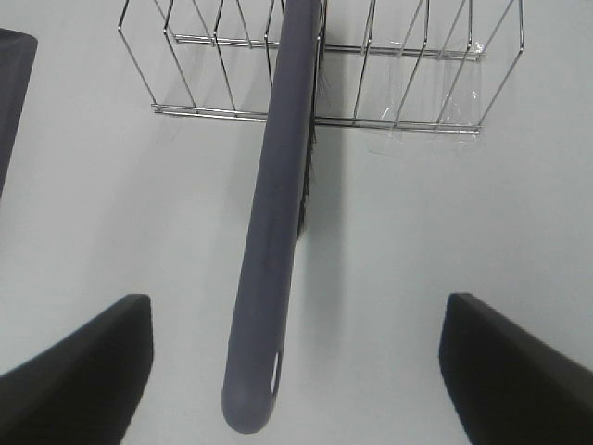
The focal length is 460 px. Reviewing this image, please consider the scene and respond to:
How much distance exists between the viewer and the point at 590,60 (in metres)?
0.443

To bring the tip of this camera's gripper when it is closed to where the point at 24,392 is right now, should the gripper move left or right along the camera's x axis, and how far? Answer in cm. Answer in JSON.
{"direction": "left", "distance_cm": 4.3}

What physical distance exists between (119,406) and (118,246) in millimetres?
318

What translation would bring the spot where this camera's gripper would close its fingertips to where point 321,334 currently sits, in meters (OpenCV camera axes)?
(0.019, 0.070, 0.248)

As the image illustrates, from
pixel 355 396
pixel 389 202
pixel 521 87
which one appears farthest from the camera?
pixel 521 87

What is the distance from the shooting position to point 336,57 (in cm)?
45.3

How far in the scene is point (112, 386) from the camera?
0.315 ft

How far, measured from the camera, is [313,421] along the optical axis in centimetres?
34.8

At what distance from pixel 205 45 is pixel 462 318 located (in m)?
0.419

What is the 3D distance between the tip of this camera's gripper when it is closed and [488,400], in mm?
47

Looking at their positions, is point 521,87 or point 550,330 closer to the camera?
point 550,330

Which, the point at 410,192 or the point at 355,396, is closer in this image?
the point at 355,396

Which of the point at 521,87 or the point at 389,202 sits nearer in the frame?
the point at 389,202

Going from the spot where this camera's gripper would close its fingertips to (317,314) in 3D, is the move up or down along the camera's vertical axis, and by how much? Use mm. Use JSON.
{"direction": "down", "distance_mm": 56}

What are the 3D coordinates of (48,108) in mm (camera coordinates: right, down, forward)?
(-234, -93, 442)

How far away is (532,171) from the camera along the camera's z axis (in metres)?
0.408

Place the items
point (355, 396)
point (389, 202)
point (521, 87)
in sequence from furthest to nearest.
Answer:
point (521, 87) → point (389, 202) → point (355, 396)

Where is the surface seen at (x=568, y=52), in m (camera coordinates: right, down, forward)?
(0.259, -0.147, 0.446)

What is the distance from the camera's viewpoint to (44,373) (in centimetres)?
7.9

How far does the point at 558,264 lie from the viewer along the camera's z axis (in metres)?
0.381

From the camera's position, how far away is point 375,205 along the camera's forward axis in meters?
0.403

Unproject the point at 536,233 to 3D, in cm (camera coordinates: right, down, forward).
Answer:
(20.0, 2.2, 39.0)

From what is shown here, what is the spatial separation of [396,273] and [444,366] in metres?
0.266

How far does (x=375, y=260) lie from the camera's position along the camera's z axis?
0.387m

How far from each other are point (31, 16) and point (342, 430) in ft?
1.602

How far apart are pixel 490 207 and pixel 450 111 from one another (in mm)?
97

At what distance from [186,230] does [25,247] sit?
137 millimetres
